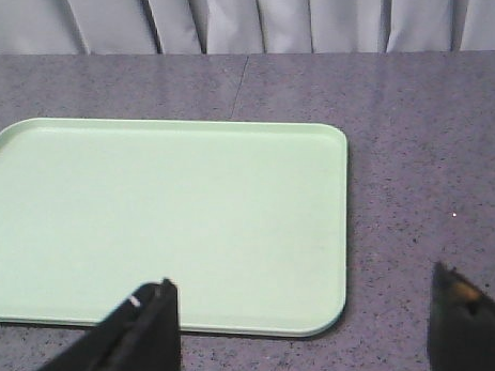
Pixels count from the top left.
Advance the TCP 20 centimetres along its approach direction: would it remain short of the green tray at (76, 211)?
Yes
The green tray at (76, 211): left or right of the hand? Tell me briefly.
Going by the photo, left.
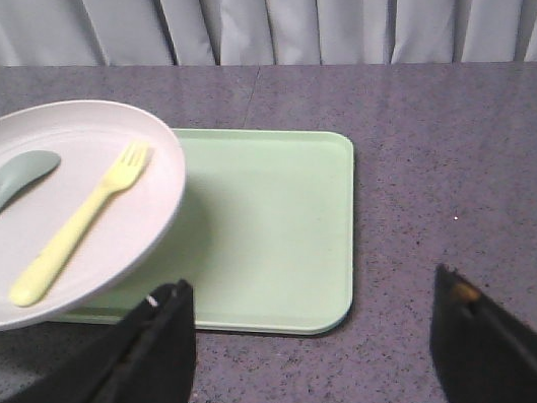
Advance the TCP 46 centimetres along its approach direction: would it remain short of the plate at (85, 130)?
No
The plate at (85, 130): left or right of the hand? Tell me briefly.
Going by the photo, left.
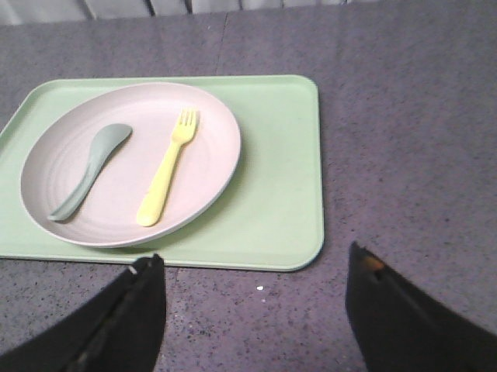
Advance the TCP 54 centimetres along its approach direction: would it remain short of the green tray at (262, 225)?
No
The fork at (149, 213): left or right of the hand? Tell me briefly.
Going by the photo, left.
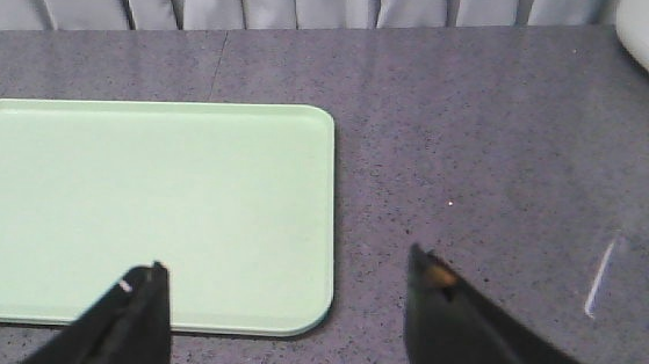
Advance the TCP 14 centimetres along its approach direction: would it remain short of the green tray at (38, 199)?
Yes
The green tray at (38, 199): left or right of the hand? Tell me briefly.
Going by the photo, left.
